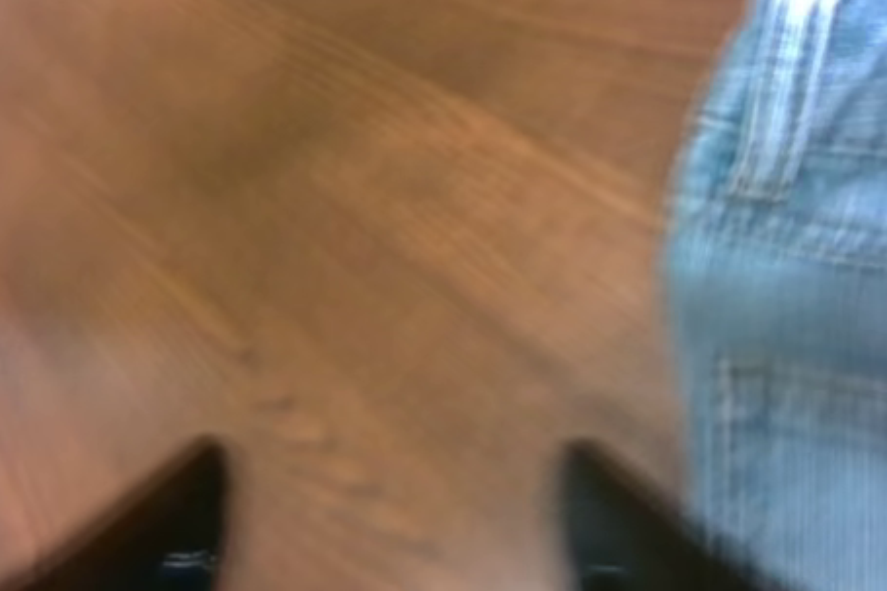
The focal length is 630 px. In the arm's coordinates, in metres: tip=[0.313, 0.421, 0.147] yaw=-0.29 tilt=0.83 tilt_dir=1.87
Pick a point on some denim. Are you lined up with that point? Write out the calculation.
Denim: pixel (841, 262)
Where the gripper would land, going straight down: (618, 424)
Gap right in the picture ≈ 0.072 m
Gap up in the picture ≈ 0.051 m
Picture right, in the arm's axes = (cos(yaw), sin(yaw)) = (cos(-0.29), sin(-0.29)) = (0.958, -0.286)
Picture up, in the arm's axes = (-sin(yaw), cos(yaw)) = (0.286, 0.958)
Move = gap right * picture right + gap up * picture up = 0.072 * (0.958, -0.286) + 0.051 * (0.286, 0.958) = (0.084, 0.028) m
Goal = tip + move = (0.313, 0.421) + (0.084, 0.028) = (0.397, 0.449) m
Distance to move = sqrt(0.084^2 + 0.028^2) = 0.089 m
Lined up (within 0.02 m)? 0.089 >= 0.02, so no
